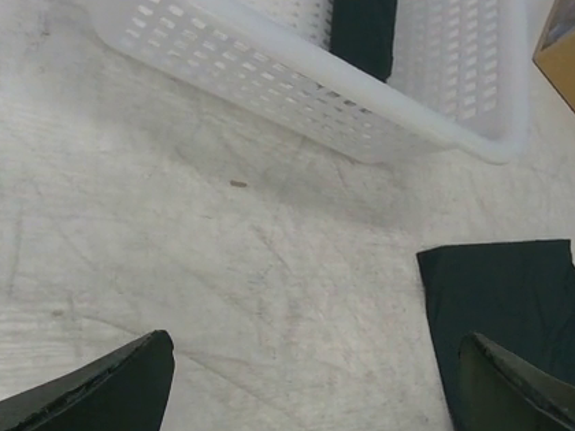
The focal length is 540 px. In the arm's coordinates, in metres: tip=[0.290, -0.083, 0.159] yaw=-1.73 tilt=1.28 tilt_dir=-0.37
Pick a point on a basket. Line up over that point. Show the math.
Basket: pixel (236, 28)
Where the gripper would land: (158, 392)
Gap right in the image ≈ -0.016 m, after correcting for the viewing angle (in raw pixels, the point is right of the landing spot)
Gap up in the image ≈ 0.136 m
Image right, in the arm's axes = (cos(yaw), sin(yaw)) = (cos(-1.73), sin(-1.73)) = (-0.159, -0.987)
Image up, in the arm's axes = (-sin(yaw), cos(yaw)) = (0.987, -0.159)
Move = gap right × image right + gap up × image up = -0.016 × (-0.159, -0.987) + 0.136 × (0.987, -0.159) = (0.137, -0.006) m
Goal = tip + move = (0.290, -0.083) + (0.137, -0.006) = (0.427, -0.089) m
Distance to move = √(0.137² + (-0.006)²) = 0.137 m
Lined up before the move (within 0.02 m)? 0.137 ≥ 0.02, so no
